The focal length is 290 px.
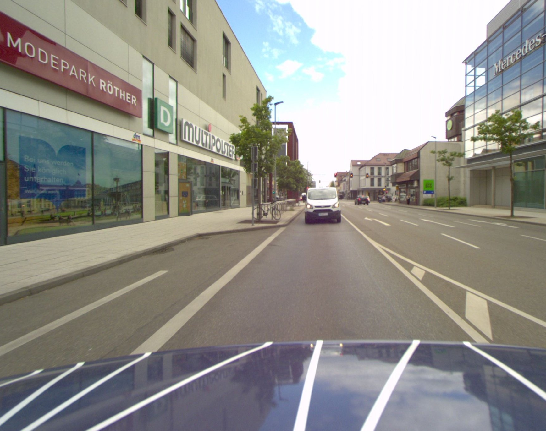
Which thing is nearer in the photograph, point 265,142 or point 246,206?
point 265,142

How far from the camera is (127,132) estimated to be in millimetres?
13299

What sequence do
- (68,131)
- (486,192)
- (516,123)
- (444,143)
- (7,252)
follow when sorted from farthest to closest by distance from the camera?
(444,143)
(486,192)
(516,123)
(68,131)
(7,252)

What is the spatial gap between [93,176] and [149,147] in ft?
11.8

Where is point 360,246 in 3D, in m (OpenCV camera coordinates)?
(2.69, 0.93, 8.37)

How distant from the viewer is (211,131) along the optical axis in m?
21.9

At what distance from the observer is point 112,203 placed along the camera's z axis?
1279cm

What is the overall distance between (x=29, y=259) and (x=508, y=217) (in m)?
22.1

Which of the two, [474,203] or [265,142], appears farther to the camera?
[474,203]

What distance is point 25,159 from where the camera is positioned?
9.44 metres

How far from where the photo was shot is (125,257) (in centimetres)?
843

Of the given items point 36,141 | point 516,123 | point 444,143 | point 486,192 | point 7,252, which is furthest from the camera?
point 444,143

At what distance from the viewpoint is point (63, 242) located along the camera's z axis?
33.3ft

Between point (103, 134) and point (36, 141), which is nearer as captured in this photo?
point (36, 141)

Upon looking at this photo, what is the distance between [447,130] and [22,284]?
4845 cm

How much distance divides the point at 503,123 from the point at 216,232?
18762 mm

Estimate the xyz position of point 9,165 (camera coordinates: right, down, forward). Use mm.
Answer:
(-6949, -1403, 9024)

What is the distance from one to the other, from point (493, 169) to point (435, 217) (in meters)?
16.7

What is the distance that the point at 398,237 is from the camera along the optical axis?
31.9 feet

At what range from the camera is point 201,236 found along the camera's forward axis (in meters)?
11.7

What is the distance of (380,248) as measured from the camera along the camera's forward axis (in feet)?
26.4

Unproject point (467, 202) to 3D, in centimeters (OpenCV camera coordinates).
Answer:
(2250, -140, 2958)

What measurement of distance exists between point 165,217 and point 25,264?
890 cm
